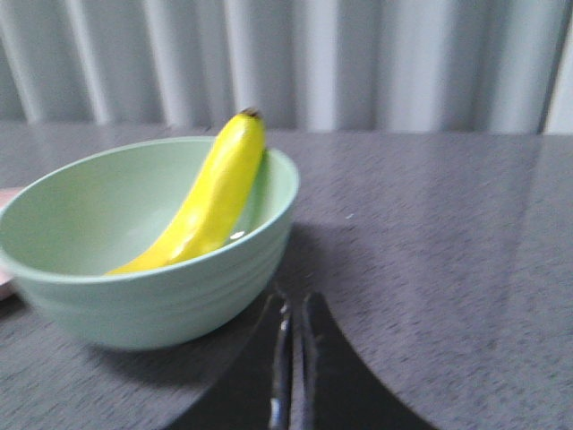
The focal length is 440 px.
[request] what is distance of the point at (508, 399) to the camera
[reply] Around 251 millimetres
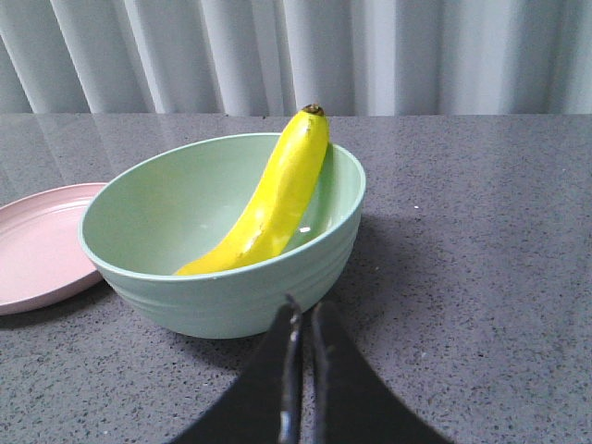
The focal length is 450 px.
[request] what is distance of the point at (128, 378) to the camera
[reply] Around 309 millimetres
